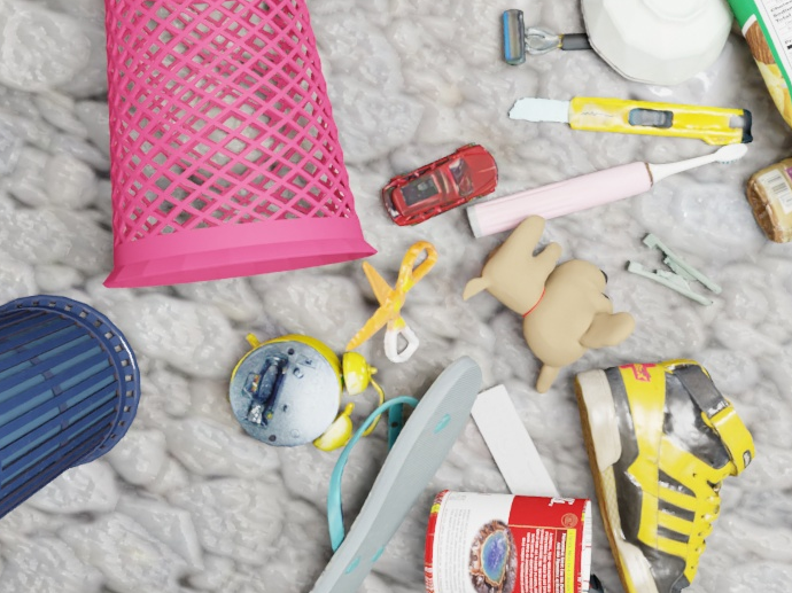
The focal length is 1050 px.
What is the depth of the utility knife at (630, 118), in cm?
81.6
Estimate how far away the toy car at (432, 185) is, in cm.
80.6
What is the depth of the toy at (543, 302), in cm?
79.5
